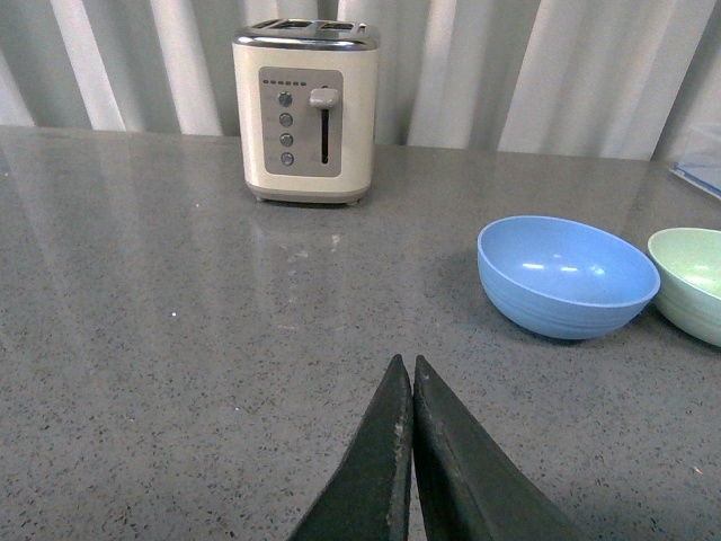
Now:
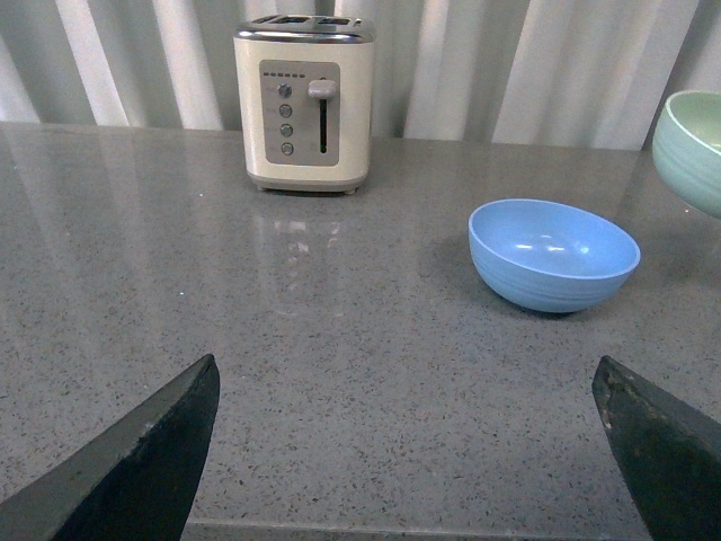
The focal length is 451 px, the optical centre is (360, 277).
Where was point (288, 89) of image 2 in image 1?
[289, 97]
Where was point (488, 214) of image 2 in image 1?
[497, 232]
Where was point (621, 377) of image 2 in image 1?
on the gripper
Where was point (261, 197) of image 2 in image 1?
[260, 208]
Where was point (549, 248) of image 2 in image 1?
[561, 268]
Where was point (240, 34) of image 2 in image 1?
[239, 40]
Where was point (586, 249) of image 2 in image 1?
[601, 271]
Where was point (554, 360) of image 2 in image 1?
[569, 392]
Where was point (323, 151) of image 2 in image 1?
[325, 162]
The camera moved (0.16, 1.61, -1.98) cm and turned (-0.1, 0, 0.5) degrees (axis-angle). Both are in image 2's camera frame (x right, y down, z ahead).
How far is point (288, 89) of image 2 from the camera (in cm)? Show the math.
Match in image 1: (289, 97)
Lens distortion: small
Corrected for the turn = (289, 97) rotated by (0.1, 0, -0.5) degrees = (287, 97)
Disparity in y = 97 − 89 = 8 px, too small to triangulate
Depth by eye ≈ 47.6 cm
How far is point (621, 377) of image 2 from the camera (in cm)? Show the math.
Match in image 1: it moves with the camera, so can't triangulate
Depth by eye ≈ 9.1 cm
